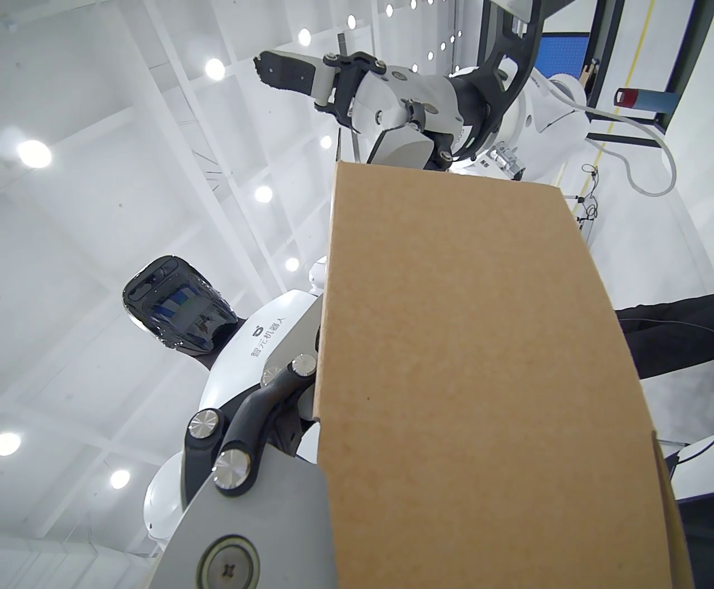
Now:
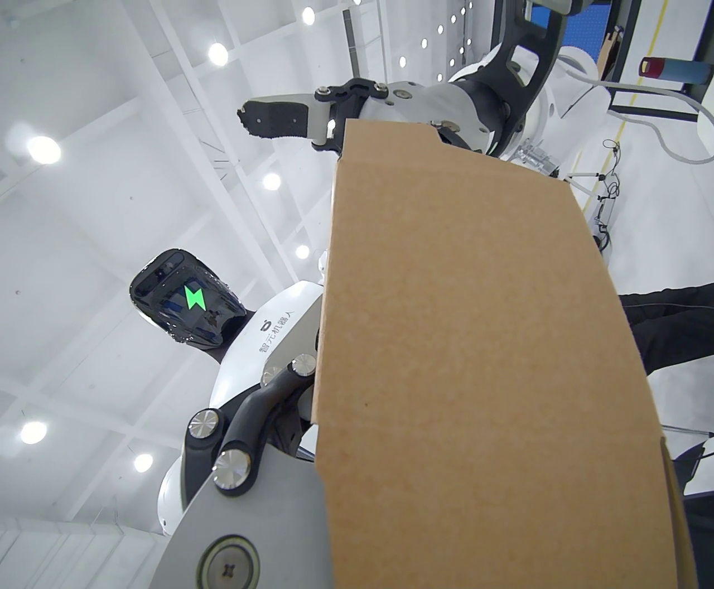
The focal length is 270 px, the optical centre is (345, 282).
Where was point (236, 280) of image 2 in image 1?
[226, 289]
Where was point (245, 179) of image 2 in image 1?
[237, 191]
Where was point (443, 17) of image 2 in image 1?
[433, 44]
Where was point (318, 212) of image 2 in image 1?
[309, 225]
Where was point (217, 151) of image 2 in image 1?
[210, 163]
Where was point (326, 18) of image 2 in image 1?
[322, 40]
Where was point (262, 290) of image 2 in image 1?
[250, 301]
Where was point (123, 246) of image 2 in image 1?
[109, 254]
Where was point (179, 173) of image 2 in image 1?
[171, 182]
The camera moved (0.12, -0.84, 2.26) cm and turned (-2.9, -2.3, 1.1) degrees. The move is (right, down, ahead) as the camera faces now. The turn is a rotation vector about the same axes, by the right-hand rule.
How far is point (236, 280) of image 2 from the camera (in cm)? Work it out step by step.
Match in image 1: (226, 289)
Lens distortion: small
Corrected for the turn = (226, 289) rotated by (2.9, 2.3, -1.1) degrees = (239, 277)
Disparity in x = 239 − 236 = 3 px, too small to triangulate
Depth ≈ 425.3 cm
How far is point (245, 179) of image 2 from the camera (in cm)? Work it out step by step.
Match in image 1: (237, 191)
Lens distortion: small
Corrected for the turn = (237, 191) rotated by (2.9, 2.3, -1.1) degrees = (246, 179)
Disparity in x = 246 − 245 = 1 px, too small to triangulate
Depth ≈ 382.6 cm
